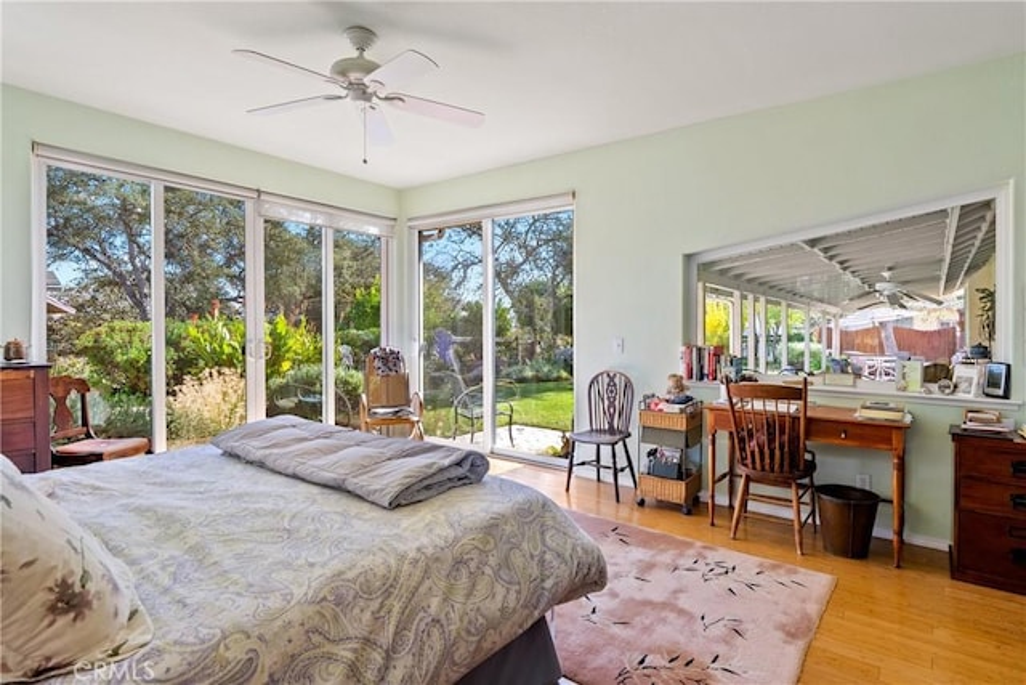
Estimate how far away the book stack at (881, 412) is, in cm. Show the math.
Edges: (857, 408), (905, 412)
Real span ≈ 25.3 cm
Apparent span = sqrt((905 - 857)^2 + (412 - 408)^2) = 48 px
Focal length ≈ 540 px
Depth = focal length * real span / apparent span = 540 * 25.3 / 48 = 284.6 cm
